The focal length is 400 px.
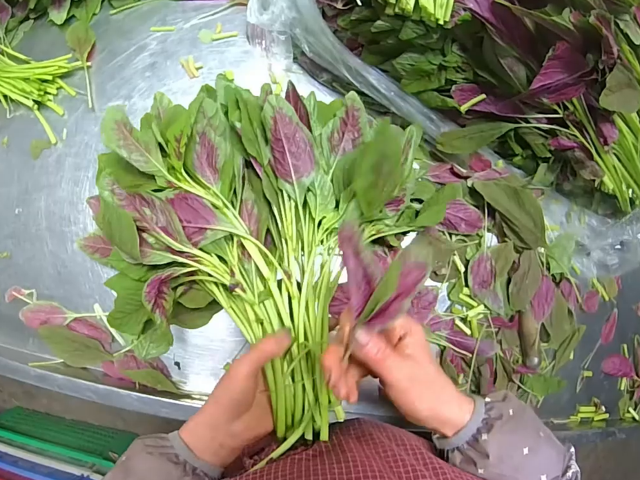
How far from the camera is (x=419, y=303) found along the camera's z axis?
440 mm

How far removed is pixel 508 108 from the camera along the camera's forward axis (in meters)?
0.381

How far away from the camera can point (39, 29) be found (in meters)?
0.404

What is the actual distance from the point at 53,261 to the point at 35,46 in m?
0.321

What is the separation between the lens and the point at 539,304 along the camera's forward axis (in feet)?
1.469

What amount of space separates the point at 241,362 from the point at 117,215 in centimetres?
16.6

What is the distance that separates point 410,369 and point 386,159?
7.02 inches

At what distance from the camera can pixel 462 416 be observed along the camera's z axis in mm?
270

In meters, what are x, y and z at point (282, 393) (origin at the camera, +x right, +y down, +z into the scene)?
(-0.028, 0.129, 0.317)

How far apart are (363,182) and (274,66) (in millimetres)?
208

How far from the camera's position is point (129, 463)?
0.256m

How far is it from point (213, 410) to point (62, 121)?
384 mm

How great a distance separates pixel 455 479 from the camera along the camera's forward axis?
0.790 feet

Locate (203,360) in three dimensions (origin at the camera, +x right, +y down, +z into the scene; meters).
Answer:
(-0.125, 0.132, 0.407)

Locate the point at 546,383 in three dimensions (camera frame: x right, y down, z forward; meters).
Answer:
(0.327, 0.179, 0.458)

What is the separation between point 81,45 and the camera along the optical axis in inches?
15.66

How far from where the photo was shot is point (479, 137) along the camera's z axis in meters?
0.415
